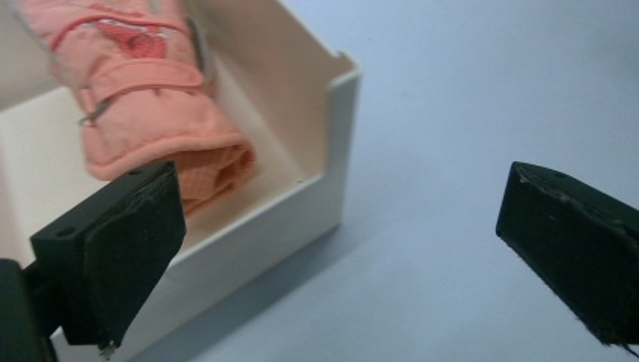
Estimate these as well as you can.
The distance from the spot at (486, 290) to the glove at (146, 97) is 24.8 centimetres.
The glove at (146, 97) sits 18.5 centimetres from the camera.
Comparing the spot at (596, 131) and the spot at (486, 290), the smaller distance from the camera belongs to the spot at (486, 290).
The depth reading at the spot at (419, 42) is 33.6 centimetres.
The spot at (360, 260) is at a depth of 23.3 centimetres.
